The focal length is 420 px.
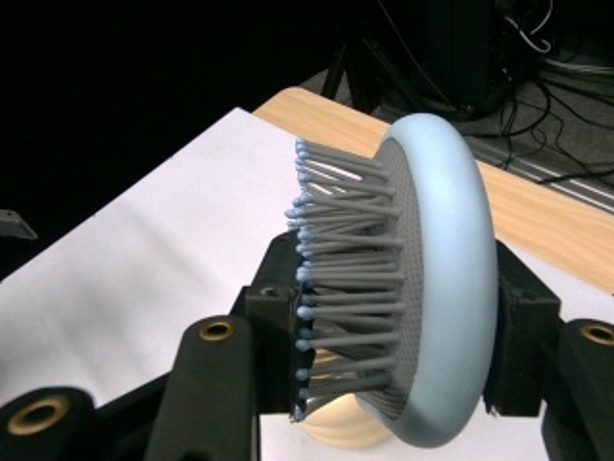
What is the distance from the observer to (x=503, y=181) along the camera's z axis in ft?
1.453

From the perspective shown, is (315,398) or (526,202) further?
(526,202)

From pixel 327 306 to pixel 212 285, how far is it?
37.7 cm

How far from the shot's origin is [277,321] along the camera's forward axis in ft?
0.244

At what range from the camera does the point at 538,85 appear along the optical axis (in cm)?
148.7

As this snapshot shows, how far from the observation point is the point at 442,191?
7.5cm

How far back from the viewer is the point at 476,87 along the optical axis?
1.380m

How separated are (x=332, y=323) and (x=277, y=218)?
1.302 feet

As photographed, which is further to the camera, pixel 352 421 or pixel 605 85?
pixel 605 85

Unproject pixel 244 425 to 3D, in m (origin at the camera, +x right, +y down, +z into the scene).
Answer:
(-0.007, 0.024, 0.051)

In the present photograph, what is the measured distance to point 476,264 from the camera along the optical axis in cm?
6.9

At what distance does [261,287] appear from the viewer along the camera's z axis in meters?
0.078

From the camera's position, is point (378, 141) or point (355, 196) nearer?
point (355, 196)

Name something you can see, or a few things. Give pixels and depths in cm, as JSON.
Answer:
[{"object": "brush", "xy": [405, 289], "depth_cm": 7.8}]

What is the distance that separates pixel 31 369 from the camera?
438mm

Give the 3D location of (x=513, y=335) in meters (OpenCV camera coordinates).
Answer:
(0.037, 0.019, 0.071)

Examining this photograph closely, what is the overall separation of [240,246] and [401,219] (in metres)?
0.390

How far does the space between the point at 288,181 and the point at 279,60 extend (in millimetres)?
976
